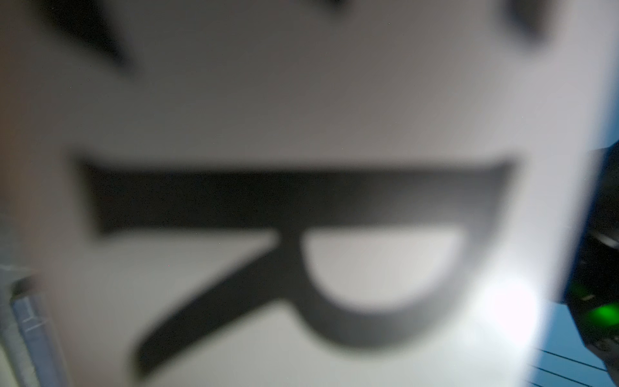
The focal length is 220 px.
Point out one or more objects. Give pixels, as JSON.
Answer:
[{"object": "blurred cover", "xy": [301, 117]}]

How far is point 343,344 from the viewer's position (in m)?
0.073

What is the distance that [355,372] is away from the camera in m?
0.060

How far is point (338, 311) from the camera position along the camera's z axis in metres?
0.073

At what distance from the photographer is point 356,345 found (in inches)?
2.69

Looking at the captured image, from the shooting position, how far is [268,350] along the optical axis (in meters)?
0.066
